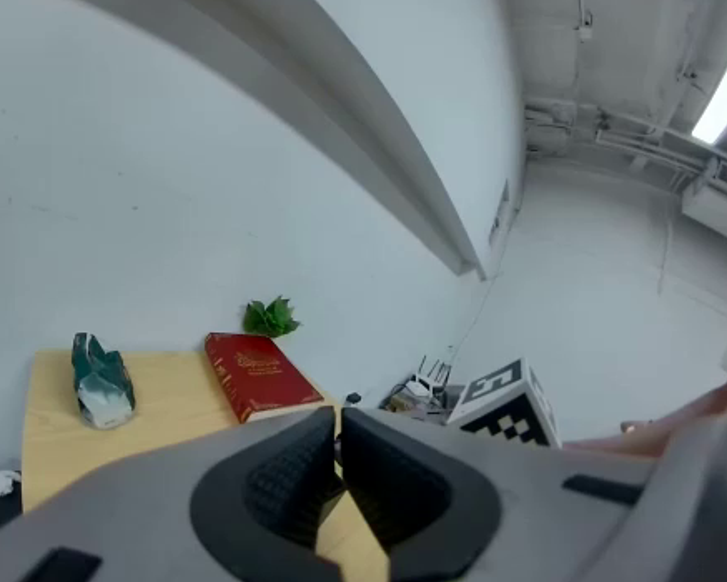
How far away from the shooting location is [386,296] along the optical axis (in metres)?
1.231

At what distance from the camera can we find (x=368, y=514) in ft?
0.280

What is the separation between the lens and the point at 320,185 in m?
0.665

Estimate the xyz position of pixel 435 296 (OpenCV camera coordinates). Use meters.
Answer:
(0.523, 0.043, 1.818)

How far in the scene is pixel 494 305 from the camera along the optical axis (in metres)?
2.523

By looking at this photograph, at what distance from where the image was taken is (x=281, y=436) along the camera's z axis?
0.259 ft

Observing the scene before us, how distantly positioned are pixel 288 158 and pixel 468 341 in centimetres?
254.4

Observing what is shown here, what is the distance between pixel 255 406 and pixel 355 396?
1.029 m

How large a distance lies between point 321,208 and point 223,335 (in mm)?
444

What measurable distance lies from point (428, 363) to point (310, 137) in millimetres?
2099

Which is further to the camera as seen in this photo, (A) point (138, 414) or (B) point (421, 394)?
(B) point (421, 394)

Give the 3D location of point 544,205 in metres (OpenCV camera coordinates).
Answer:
(2.039, -0.936, 2.436)

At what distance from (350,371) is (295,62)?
1228mm

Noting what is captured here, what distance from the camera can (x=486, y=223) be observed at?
1.693 metres

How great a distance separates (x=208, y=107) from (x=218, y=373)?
542 millimetres

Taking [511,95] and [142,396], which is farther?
[511,95]

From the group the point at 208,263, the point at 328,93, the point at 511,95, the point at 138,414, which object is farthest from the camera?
the point at 511,95

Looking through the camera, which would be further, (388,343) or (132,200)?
(388,343)

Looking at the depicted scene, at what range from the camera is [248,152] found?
18.60 inches

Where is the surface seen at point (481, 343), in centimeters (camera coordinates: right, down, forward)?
(123.0, 54.5, 249.7)

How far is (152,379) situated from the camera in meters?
0.373

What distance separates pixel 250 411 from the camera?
0.381 meters

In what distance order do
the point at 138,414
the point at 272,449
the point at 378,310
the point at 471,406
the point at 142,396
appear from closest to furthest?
the point at 272,449 < the point at 471,406 < the point at 138,414 < the point at 142,396 < the point at 378,310
